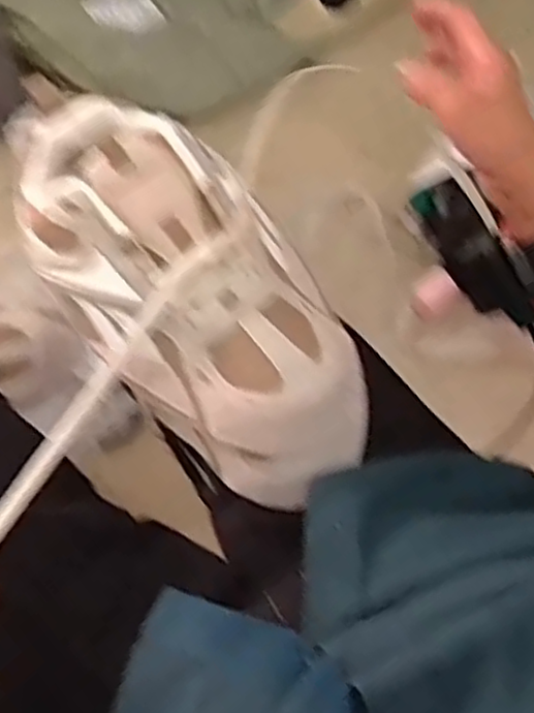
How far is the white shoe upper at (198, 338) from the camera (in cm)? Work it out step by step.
Opposite edges: (14, 118), (305, 498)
Actual size ≈ 30.1 cm
Size in the image = √((305 - 14)² + (498 - 118)²) = 479 px
Focal length ≈ 750 px
Distance = focal length × actual size / size in the image = 750 × 30.1 / 479 = 47.1 cm
